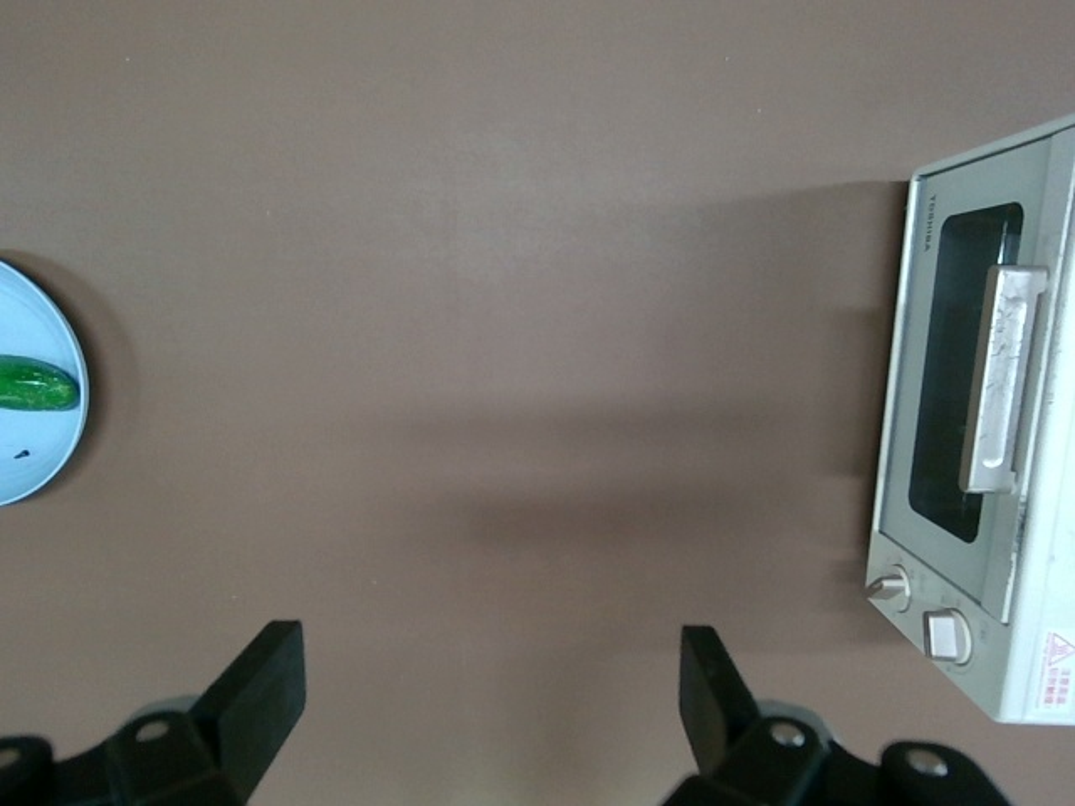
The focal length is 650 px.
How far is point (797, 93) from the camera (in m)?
0.53
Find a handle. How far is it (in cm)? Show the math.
Pixel: (1001, 378)
Endpoints: (983, 492), (1018, 266)
Size in the image = sqrt((1018 - 983)^2 + (492 - 266)^2) = 229 px
Real size ≈ 13.3 cm
Distance from the camera = focal length * real size / size in the image = 650 * 13.3 / 229 = 37.8 cm
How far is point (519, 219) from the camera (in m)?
0.55
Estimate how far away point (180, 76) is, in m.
0.53
